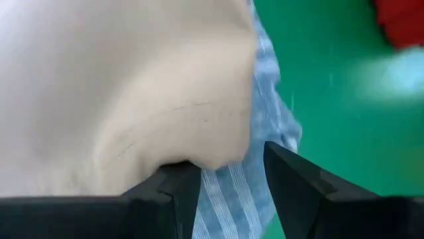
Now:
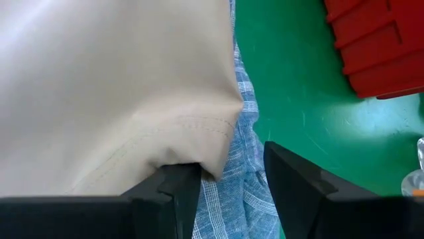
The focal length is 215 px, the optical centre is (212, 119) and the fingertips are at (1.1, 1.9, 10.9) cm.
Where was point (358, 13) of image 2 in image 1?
out of view
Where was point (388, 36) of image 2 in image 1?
out of view
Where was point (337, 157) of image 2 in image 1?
[371, 118]
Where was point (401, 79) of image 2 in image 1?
out of view
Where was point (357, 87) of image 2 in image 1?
[394, 35]
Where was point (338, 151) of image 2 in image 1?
[373, 111]
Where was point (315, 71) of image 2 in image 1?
[343, 22]
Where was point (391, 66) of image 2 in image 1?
out of view
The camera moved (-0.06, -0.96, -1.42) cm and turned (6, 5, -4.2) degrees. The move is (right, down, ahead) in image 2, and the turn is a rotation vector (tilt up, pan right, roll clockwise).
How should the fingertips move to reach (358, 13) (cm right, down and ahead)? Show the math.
Match in image 1: out of view, so can't triangulate
Depth by eye ≈ 22.1 cm
Right of the camera ≈ 15.2 cm
Down from the camera ≈ -11.1 cm
Offset = (right, down, depth) − fingertips = (15.2, -11.1, 22.1) − (1.1, 1.9, 10.9) = (14.1, -13.0, 11.2) cm
Between the fingers? no
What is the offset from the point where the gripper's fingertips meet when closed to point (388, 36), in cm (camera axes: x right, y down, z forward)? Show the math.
Match in image 1: out of view, so can't triangulate
Depth by eye ≈ 20.1 cm
Right of the camera ≈ 16.7 cm
Down from the camera ≈ -7.9 cm
Offset = (right, down, depth) − fingertips = (16.7, -7.9, 20.1) − (1.1, 1.9, 10.9) = (15.6, -9.8, 9.2) cm
Between the fingers? no
